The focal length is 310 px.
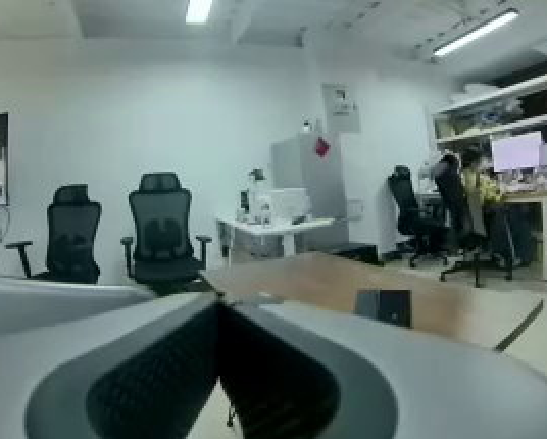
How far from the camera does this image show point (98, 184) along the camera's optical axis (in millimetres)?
2410

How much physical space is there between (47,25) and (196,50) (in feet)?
5.030

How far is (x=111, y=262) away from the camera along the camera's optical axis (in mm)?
2509

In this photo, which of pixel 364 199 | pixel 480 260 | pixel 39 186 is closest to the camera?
pixel 39 186

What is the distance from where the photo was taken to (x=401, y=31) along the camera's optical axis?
3256 millimetres

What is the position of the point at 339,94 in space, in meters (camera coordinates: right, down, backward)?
(0.759, -1.324, -3.184)

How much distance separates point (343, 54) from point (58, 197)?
3282mm

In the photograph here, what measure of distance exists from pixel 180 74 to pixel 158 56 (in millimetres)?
294

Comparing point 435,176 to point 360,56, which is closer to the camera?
point 435,176

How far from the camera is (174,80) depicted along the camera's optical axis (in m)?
2.598

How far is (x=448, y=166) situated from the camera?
2396 millimetres

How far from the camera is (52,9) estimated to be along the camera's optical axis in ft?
6.146

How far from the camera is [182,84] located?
8.630 ft

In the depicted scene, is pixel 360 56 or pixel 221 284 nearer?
pixel 221 284

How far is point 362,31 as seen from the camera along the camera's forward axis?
9.774 feet

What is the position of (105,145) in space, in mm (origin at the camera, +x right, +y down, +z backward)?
(-1479, -604, -2398)

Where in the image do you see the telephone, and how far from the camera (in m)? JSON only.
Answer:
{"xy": [384, 307], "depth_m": 0.592}

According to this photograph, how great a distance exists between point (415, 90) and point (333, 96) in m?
1.430
